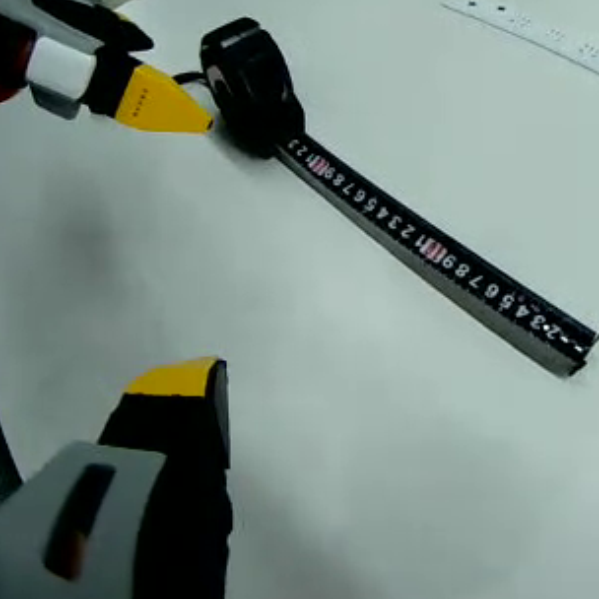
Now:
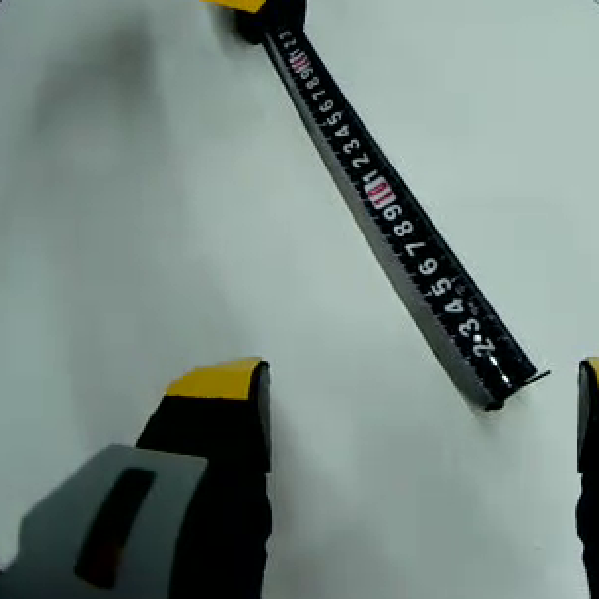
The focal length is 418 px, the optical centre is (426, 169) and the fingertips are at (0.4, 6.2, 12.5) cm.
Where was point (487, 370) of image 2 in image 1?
[563, 346]
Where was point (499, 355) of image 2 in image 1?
[566, 333]
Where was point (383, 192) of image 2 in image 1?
[435, 248]
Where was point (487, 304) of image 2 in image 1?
[544, 300]
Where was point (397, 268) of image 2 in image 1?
[471, 302]
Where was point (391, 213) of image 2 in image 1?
[448, 263]
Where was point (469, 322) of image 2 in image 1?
[536, 318]
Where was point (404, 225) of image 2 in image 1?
[462, 268]
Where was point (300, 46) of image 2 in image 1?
[313, 151]
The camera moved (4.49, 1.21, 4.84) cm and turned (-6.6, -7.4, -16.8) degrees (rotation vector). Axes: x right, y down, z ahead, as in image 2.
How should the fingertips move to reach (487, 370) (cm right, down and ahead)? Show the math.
Match in image 1: (563, 346)
Lens distortion: large, but it mostly cancels out here
Without the rotation = (563, 346) rotated by (6.6, 7.4, 16.8) degrees = (566, 337)
Disparity in x = 566 − 487 = 79 px
Pixels from centre = 566 − 426 = 140 px
Depth = (focal length × move right − pixels from centre × move ahead) / disparity = (418 × 4.49 − 140 × 4.84) / 79 = (1876.82 − 677.6) / 79 = 1199.22 / 79 = 15.2 cm
Right of the camera ≈ 2.4 cm
Down from the camera ≈ 8.0 cm
From the fingertips = (right, down, depth) − fingertips = (2.4, 8.0, 15.2) − (0.4, 6.2, 12.5) = (2.0, 1.8, 2.7) cm
If I closed now, would that point be between the fingertips? no
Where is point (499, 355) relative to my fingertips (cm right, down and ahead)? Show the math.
Match in image 1: (566, 333)
Lens distortion: too large to triangulate
Estimated depth ≈ 14.6 cm
Right of the camera ≈ 2.8 cm
Down from the camera ≈ 7.1 cm
From the fingertips = (right, down, depth) − fingertips = (2.8, 7.1, 14.6) − (0.4, 6.2, 12.5) = (2.4, 0.9, 2.1) cm
If I closed now, would that point be between the fingertips? no
